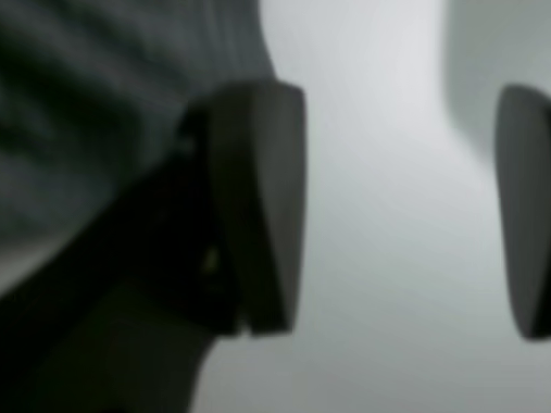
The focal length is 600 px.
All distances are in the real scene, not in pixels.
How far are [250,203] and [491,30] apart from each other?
0.207 metres

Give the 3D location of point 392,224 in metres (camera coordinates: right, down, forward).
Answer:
(0.046, 0.007, 0.228)

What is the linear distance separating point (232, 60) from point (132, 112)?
40 millimetres

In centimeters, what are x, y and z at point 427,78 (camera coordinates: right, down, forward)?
(6.4, -5.3, 24.0)

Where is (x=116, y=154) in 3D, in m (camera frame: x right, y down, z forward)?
(-0.051, -0.018, 0.215)

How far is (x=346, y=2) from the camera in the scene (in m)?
0.238

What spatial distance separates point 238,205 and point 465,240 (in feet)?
0.553

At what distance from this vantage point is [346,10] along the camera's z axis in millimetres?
237

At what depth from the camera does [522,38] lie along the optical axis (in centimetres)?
25.1

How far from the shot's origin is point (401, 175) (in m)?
0.231

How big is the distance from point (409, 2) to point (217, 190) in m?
0.191

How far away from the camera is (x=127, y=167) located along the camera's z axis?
0.706 ft

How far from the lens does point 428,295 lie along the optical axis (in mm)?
225

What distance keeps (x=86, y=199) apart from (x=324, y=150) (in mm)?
83

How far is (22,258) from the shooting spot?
0.210 metres

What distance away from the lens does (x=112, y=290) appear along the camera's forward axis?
2.82 inches

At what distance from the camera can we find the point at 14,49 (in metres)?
0.213
